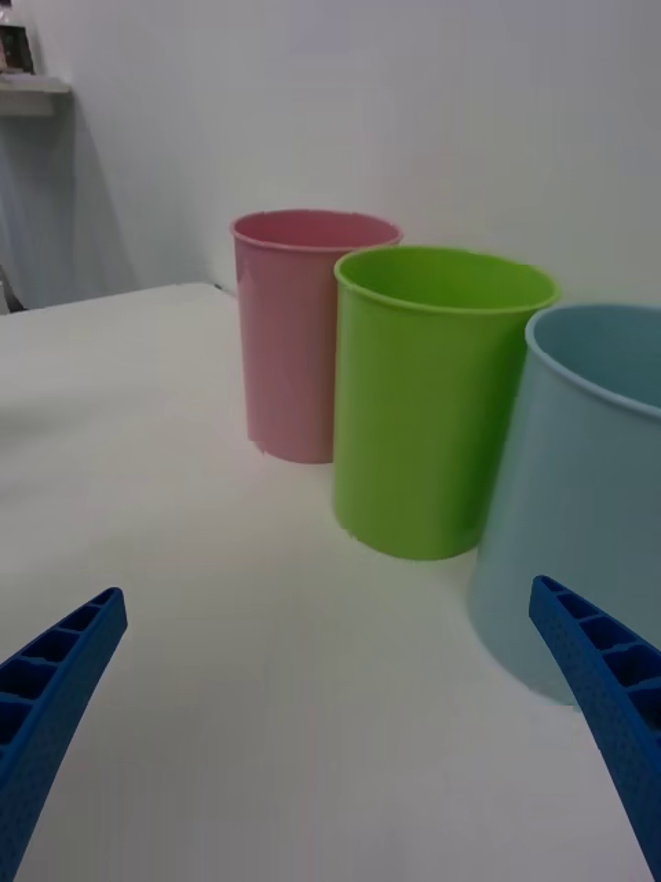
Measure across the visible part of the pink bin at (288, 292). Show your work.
Physical size ≈ 25.4 cm
Opposite edges: (251, 438), (322, 211)
Size in the image = √((322 − 251)² + (438 − 211)²) = 238 px
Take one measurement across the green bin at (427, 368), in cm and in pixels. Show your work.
Physical size ≈ 26.2 cm
Opposite edges: (446, 250), (446, 556)
Size in the image = 556 − 250 = 306 px
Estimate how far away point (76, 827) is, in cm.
28.4
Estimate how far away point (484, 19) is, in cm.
49.3
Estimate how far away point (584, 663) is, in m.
0.109
